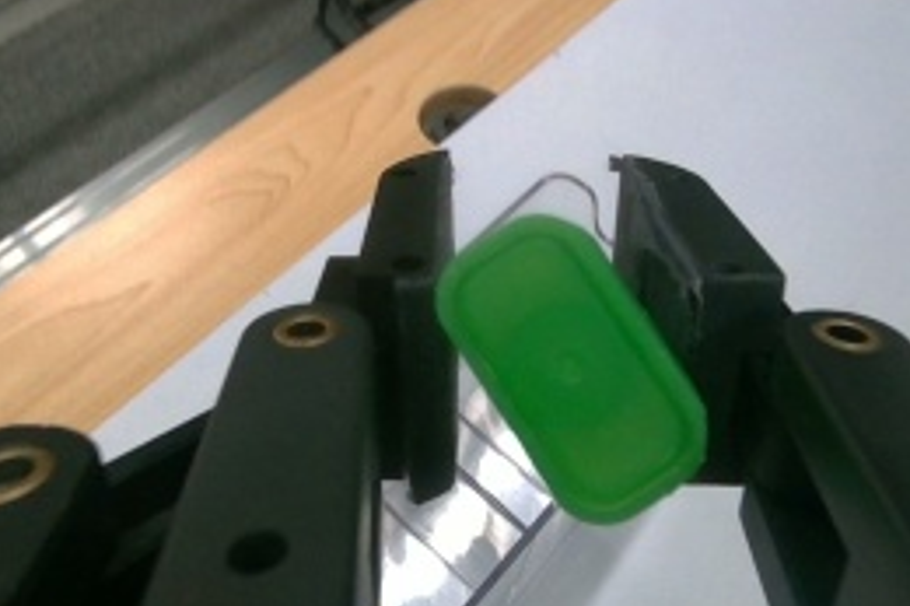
> What is the longest measurement of the green lid at pixel (551,334) in cm? Number only.
3.3
> What's the grasp width for the green lid at pixel (551,334) in cm? Number only.
1.8
